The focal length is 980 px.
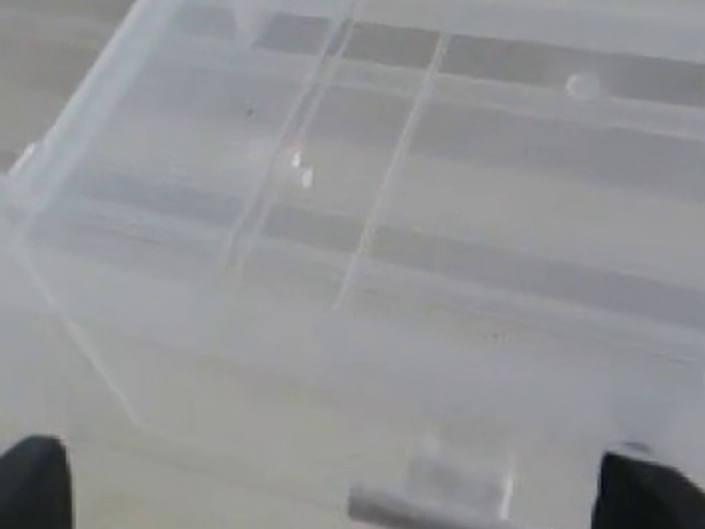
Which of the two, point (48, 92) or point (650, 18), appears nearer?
point (650, 18)

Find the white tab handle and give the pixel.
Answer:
[448, 522]

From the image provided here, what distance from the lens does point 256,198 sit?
0.307 meters

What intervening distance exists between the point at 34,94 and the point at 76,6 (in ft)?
0.151

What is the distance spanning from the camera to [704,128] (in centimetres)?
23.8

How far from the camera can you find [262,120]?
286 millimetres

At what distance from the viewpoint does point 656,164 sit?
0.837 feet

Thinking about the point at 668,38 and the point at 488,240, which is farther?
the point at 488,240

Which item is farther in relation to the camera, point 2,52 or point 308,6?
point 2,52

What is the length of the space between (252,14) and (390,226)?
3.04 inches

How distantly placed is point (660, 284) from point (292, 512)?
141mm

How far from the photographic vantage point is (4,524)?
0.096m

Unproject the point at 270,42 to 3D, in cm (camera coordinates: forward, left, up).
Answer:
(26.6, 2.2, 6.0)

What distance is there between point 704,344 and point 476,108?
9.7 cm

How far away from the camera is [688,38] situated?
231mm

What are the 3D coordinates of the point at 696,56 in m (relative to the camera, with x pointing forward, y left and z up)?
(0.232, -0.081, 0.049)

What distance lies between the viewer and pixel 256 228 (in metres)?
0.316

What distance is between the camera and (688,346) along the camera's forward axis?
287 millimetres
